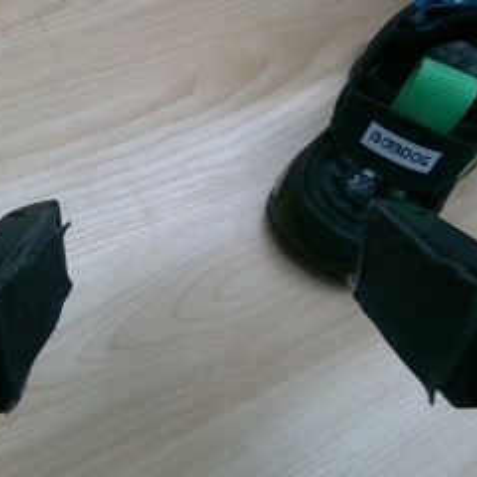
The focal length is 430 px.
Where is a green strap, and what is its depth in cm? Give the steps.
Position in the image: (440, 90)
Endpoints: (407, 80), (466, 109)
Size in the image = √((466 − 407)² + (109 − 80)²) = 66 px
Actual size ≈ 2.0 cm
Depth = focal length × actual size / size in the image = 430 × 2.0 / 66 = 13.0 cm
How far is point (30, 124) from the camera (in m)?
0.238
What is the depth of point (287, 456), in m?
0.171
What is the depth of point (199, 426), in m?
0.174
